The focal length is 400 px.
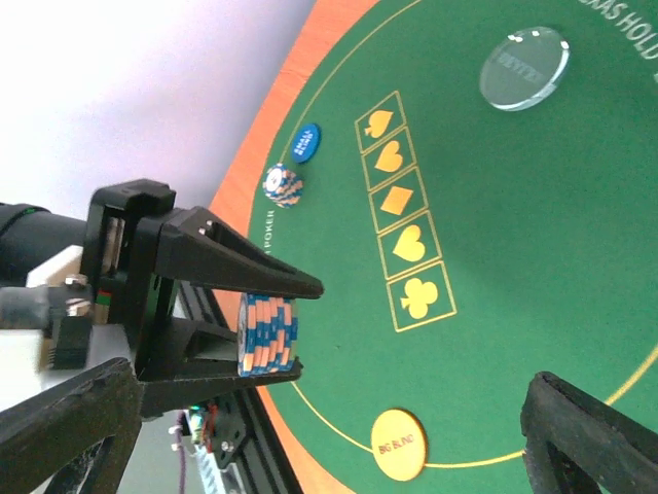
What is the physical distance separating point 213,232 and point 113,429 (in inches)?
5.06

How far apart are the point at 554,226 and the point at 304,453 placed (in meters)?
0.291

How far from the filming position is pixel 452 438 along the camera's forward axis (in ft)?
0.903

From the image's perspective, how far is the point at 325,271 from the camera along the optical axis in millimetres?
407

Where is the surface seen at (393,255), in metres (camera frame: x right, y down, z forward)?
(0.056, 0.009, 0.349)

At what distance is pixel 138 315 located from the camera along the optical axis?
0.161 meters

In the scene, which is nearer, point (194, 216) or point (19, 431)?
point (19, 431)

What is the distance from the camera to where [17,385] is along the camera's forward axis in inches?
3.78

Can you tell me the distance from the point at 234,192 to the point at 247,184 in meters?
0.031

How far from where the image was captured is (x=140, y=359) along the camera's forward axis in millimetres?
169

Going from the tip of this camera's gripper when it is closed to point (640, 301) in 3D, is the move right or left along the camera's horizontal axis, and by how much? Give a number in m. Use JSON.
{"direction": "right", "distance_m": 0.169}

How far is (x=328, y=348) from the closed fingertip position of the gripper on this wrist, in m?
0.292

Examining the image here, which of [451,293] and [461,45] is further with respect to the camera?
[461,45]

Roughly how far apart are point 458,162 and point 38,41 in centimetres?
52.1

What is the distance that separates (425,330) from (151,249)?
0.219 meters

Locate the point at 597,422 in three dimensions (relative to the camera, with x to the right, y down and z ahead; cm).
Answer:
(4.8, 3.2, 7.1)

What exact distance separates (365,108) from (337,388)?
278 mm

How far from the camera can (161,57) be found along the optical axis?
557 mm

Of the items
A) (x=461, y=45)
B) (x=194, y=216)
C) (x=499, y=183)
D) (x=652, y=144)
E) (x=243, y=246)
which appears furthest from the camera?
(x=461, y=45)

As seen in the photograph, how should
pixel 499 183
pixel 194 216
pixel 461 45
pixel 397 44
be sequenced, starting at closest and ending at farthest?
pixel 194 216 < pixel 499 183 < pixel 461 45 < pixel 397 44

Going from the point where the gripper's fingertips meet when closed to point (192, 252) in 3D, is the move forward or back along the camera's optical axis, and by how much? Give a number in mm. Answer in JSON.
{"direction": "forward", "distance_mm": 66}

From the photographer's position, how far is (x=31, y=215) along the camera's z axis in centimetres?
17.4

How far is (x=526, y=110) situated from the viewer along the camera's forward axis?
0.289m

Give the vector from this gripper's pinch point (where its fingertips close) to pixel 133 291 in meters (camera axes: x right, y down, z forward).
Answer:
(-0.079, -0.014, 0.063)

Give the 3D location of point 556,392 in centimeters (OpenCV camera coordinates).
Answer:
(4.8, 3.1, 8.4)

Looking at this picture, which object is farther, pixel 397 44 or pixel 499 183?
pixel 397 44

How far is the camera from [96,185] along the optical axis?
24.01 inches
